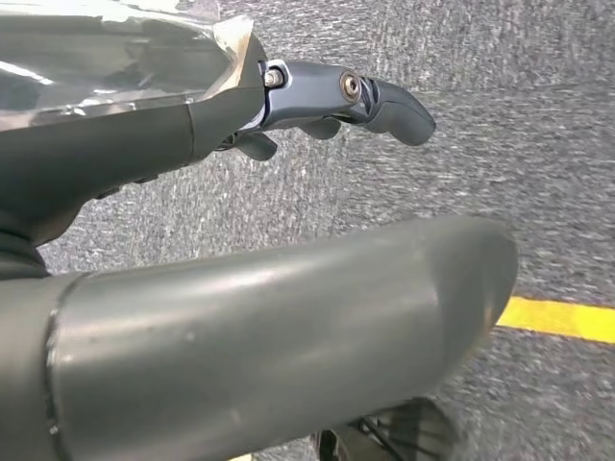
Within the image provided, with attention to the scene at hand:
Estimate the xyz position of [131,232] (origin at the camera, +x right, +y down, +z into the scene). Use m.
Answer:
(-0.334, 0.004, 0.804)

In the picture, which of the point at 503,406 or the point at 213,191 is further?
the point at 213,191

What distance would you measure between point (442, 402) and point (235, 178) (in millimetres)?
471

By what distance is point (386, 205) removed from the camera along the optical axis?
59.4 centimetres

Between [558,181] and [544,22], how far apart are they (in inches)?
8.79

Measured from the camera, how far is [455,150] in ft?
1.848

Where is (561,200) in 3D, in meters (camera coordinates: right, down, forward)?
(0.316, -0.038, 0.496)

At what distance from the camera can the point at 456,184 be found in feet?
1.819

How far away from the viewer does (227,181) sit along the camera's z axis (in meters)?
0.725

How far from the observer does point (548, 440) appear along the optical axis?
461mm

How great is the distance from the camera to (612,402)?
1.445 feet

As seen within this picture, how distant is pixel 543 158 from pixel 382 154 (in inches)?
8.42

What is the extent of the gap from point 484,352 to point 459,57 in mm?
411

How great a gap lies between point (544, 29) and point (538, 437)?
52.1 cm

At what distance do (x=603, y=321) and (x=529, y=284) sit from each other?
8.6 cm

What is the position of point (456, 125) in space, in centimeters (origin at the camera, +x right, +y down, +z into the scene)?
(21.0, -14.7, 56.8)

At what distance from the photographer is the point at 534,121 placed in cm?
52.4

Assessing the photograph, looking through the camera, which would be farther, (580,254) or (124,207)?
(124,207)

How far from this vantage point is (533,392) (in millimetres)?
476

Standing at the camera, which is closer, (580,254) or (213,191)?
(580,254)

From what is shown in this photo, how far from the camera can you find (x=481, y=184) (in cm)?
54.0
